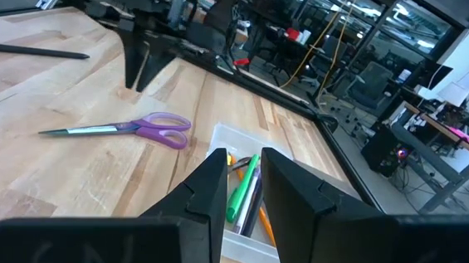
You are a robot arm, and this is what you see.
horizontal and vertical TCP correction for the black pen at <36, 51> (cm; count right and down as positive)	[-30, 0]
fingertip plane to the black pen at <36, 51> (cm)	33
